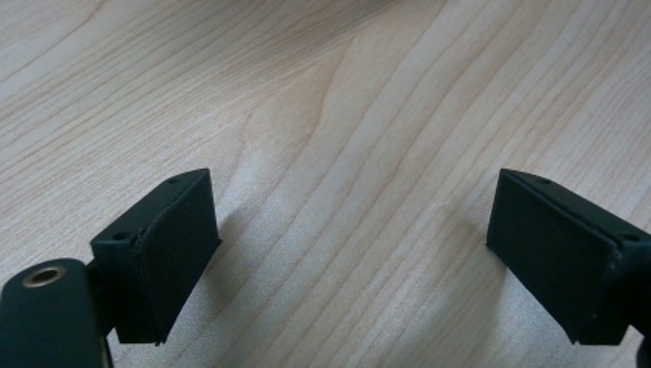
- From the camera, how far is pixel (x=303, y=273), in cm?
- 9.7 centimetres
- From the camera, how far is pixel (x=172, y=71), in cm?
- 12.9 centimetres
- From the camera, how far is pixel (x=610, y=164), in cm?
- 11.2 centimetres
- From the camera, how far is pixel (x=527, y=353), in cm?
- 8.7 centimetres
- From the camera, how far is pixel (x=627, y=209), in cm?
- 10.5 centimetres
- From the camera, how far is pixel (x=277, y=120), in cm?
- 11.9 centimetres
